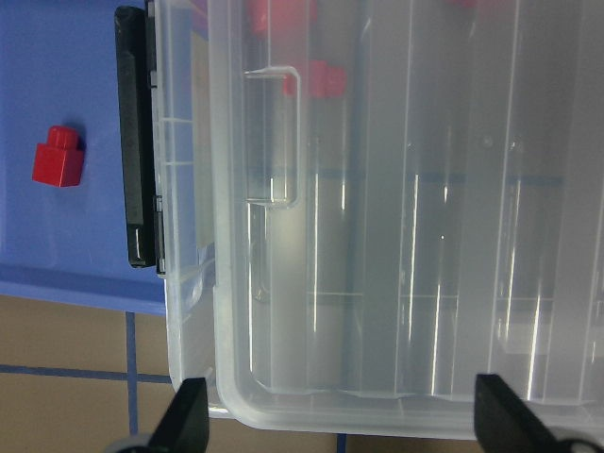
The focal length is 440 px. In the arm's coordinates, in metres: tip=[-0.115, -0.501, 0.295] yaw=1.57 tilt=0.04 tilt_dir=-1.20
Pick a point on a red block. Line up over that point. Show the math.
Red block: pixel (59, 159)
Going straight down, the gripper lands at: (330, 246)
Gap right in the image ≈ -0.263 m
Gap up in the image ≈ 0.093 m
Image right, in the arm's axes = (cos(yaw), sin(yaw)) = (cos(1.57), sin(1.57)) = (0.001, 1.000)
Image up, in the arm's axes = (-sin(yaw), cos(yaw)) = (-1.000, 0.001)
Move = gap right * image right + gap up * image up = -0.263 * (0.001, 1.000) + 0.093 * (-1.000, 0.001) = (-0.093, -0.263) m
Target = tip + move = (-0.115, -0.501) + (-0.093, -0.263) = (-0.208, -0.764) m
Length of the move = sqrt((-0.093)^2 + (-0.263)^2) = 0.279 m
Already lined up (within 0.02 m)? 0.279 >= 0.02, so no
